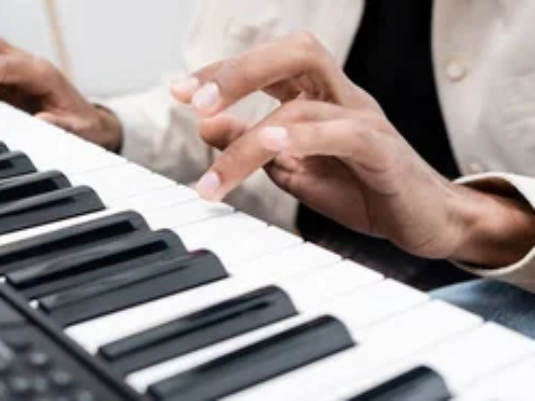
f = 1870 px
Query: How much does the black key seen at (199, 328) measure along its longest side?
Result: approximately 87 mm
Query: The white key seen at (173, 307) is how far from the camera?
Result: approximately 867 mm
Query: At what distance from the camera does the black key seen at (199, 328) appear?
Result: approximately 841 mm
